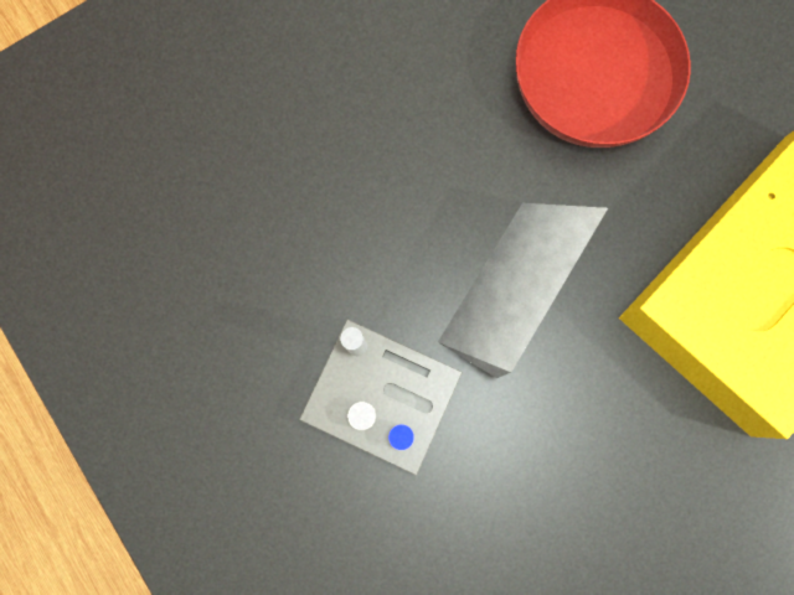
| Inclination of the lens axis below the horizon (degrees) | 80 |
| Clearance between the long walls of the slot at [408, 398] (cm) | 0.9 |
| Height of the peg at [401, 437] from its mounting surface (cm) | 1.1 |
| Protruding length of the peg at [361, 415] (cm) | 1.0 |
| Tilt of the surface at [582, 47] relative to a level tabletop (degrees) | 0 |
